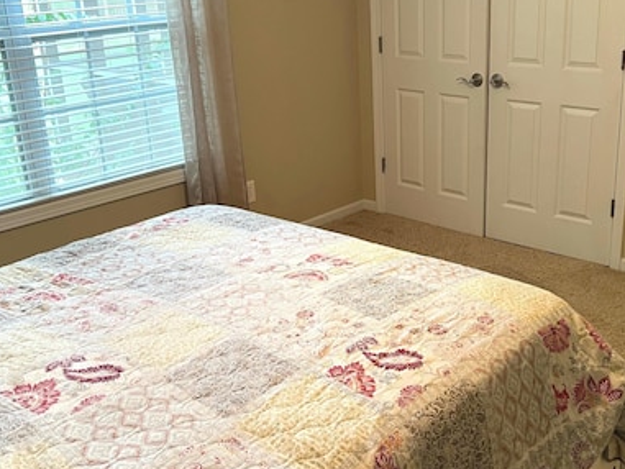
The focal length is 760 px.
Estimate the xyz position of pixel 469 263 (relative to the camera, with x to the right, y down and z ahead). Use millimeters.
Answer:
(800, 146, 3827)

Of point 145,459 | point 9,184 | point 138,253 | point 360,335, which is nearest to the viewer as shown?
point 145,459

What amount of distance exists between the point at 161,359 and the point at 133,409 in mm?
185

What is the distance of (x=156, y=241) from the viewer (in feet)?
7.84

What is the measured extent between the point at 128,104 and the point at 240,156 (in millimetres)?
588

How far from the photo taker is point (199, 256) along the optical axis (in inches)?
88.0

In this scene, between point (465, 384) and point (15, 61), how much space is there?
2393mm

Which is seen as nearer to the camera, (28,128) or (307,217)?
(28,128)

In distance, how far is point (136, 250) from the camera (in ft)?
7.64

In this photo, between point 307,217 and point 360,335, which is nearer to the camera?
point 360,335

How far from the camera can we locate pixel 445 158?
4.20 metres

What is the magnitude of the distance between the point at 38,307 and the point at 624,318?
2347 millimetres

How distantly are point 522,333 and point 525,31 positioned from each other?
7.87 ft

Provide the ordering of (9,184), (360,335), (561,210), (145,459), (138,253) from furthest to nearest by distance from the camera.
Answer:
(561,210) > (9,184) > (138,253) > (360,335) > (145,459)

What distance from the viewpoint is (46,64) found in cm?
322

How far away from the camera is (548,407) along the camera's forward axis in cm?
166

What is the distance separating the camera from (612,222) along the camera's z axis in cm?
359

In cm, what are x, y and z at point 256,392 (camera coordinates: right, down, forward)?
(-11, 30, 150)

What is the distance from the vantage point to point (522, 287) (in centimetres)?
189

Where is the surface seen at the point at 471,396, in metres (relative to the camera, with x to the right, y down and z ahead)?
(0.32, 0.32, 1.51)

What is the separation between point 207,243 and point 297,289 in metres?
0.50

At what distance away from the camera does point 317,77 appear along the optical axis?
13.9 ft

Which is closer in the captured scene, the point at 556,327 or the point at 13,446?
the point at 13,446
